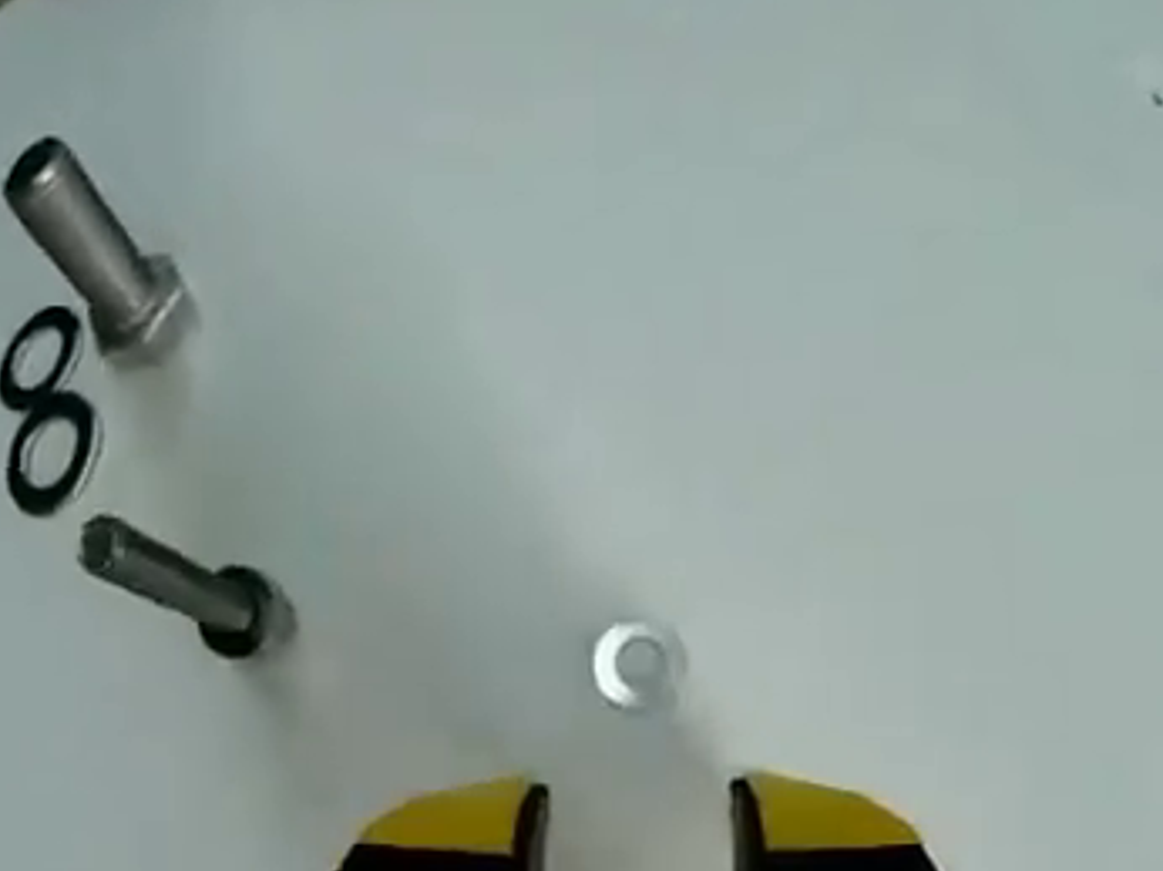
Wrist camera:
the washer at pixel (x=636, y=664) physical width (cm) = 2
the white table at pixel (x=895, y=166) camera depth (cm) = 20
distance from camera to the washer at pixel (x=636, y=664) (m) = 0.14
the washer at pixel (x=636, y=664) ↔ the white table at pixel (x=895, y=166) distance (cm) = 17
